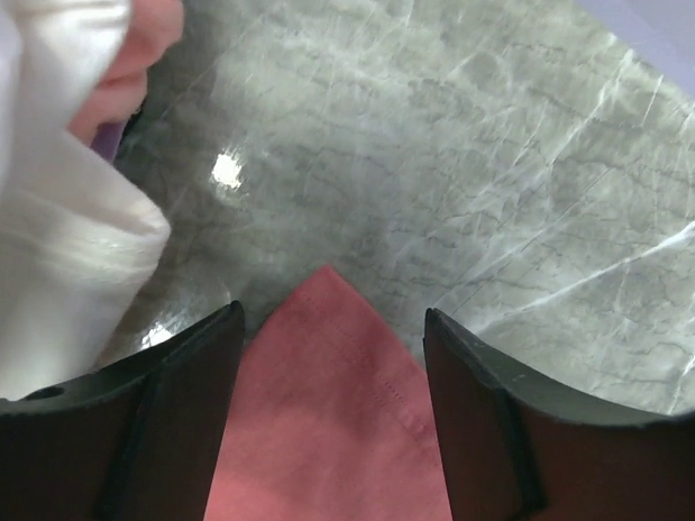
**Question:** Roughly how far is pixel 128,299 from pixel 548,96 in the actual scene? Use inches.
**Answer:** Approximately 5.9 inches

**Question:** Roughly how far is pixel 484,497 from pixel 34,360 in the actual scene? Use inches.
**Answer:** Approximately 3.6 inches

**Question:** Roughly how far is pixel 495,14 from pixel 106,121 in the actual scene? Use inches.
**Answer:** Approximately 5.0 inches

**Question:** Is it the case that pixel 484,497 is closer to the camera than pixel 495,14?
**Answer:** Yes

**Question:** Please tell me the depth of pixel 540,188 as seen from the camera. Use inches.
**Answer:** Approximately 6.4 inches

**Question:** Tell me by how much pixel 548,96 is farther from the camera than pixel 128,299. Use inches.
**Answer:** Approximately 2.6 inches

